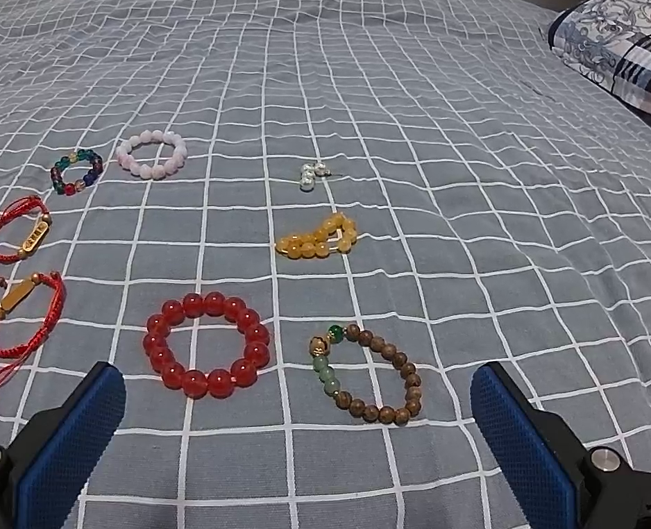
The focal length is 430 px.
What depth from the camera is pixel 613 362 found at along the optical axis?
23.9 centimetres

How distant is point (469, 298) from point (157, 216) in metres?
0.23

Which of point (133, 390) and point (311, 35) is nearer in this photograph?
point (133, 390)

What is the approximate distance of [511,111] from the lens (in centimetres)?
52.6

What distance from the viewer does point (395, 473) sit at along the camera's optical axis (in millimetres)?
187

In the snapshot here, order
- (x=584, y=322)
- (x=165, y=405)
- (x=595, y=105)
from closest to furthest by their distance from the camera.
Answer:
1. (x=165, y=405)
2. (x=584, y=322)
3. (x=595, y=105)

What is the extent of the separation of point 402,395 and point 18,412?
0.701 ft

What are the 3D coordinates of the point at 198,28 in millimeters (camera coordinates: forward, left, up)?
(734, 250, 471)

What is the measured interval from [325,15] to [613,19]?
26.19 inches

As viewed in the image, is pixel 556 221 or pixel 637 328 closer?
pixel 637 328

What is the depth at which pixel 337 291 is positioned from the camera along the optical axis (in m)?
0.27

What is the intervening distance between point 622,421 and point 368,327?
0.577 ft

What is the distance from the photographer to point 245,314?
0.25 meters

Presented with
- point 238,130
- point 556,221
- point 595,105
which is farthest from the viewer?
point 595,105

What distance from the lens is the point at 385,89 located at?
0.55 m

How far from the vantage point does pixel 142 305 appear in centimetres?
25.2

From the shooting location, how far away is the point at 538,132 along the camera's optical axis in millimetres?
478

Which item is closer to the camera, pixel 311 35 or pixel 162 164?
pixel 162 164

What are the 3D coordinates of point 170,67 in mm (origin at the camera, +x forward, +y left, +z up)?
(572, 234, 299)

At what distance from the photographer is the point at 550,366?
0.786ft

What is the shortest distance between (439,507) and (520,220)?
259 mm

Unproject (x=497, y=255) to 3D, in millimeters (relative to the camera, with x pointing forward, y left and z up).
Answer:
(313, -133, 6)

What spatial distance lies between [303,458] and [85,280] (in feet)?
0.61
